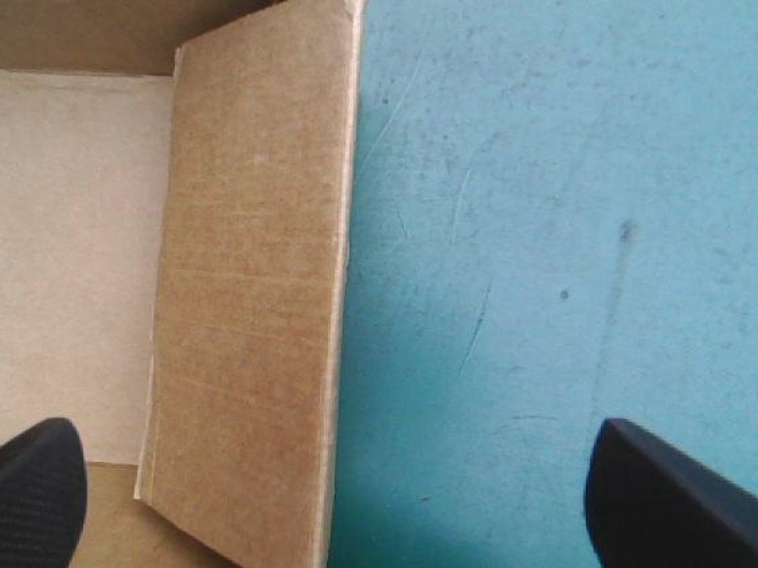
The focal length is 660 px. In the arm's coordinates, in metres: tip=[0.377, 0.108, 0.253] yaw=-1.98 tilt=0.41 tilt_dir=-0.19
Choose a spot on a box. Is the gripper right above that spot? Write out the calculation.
Box: pixel (122, 241)
Spot straight below the gripper: (363, 379)
Offset right in the image ≈ -0.111 m
Offset up in the image ≈ 0.060 m
Image right, in the arm's axes = (cos(yaw), sin(yaw)) = (cos(-1.98), sin(-1.98)) = (-0.398, -0.917)
Image up, in the arm's axes = (-sin(yaw), cos(yaw)) = (0.917, -0.398)
Move = offset right · image right + offset up · image up = -0.111 · (-0.398, -0.917) + 0.060 · (0.917, -0.398) = (0.099, 0.078) m
Target = tip + move = (0.377, 0.108) + (0.099, 0.078) = (0.476, 0.186) m
Length of the move = √(0.099² + 0.078²) = 0.126 m
Lined up (within 0.02 m)? 0.126 ≥ 0.02, so no
